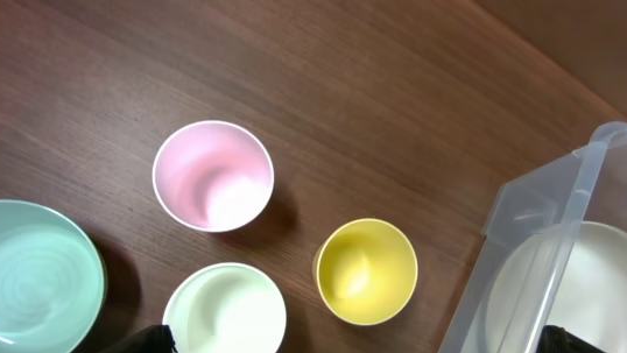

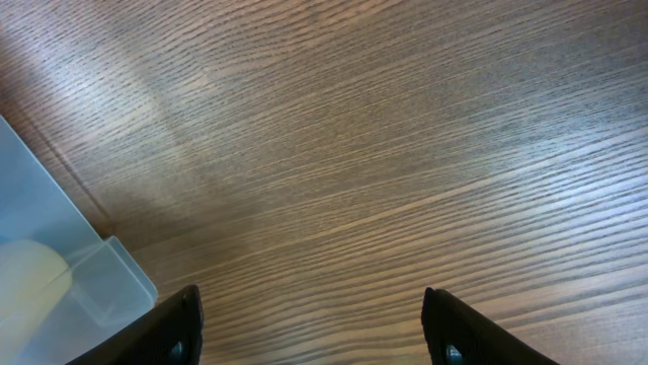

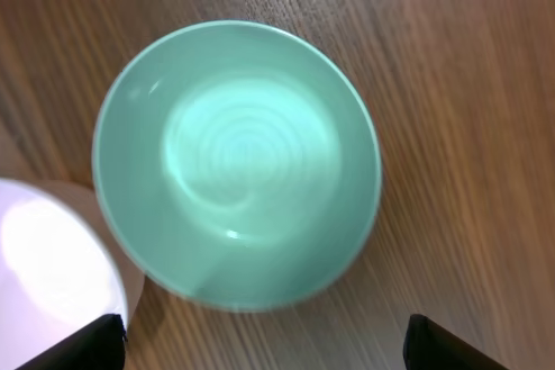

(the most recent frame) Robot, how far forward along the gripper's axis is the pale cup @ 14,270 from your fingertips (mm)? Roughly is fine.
around 122 mm
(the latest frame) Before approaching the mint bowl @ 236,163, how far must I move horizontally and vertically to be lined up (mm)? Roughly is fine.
left: 16 mm, up: 4 mm
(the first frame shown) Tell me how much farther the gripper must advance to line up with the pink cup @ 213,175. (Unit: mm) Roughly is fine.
around 239 mm
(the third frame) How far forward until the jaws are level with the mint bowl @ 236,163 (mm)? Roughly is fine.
around 118 mm
